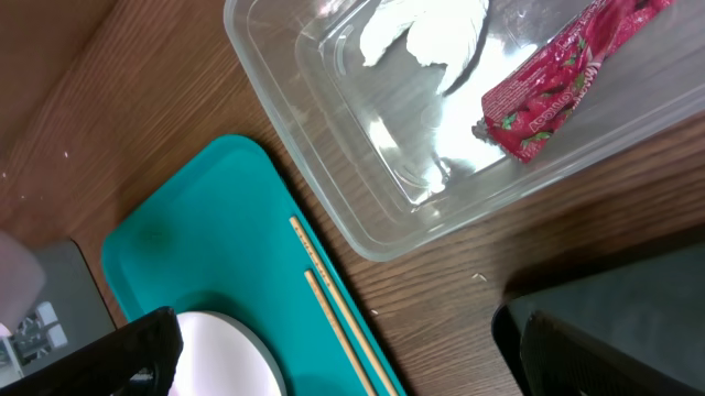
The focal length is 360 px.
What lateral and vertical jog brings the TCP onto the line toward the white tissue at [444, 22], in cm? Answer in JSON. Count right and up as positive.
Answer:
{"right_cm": 6.3, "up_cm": 7.9}
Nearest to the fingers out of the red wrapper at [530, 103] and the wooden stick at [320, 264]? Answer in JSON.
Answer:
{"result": "red wrapper"}
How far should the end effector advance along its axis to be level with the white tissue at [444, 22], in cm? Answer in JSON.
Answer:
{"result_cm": 19.6}
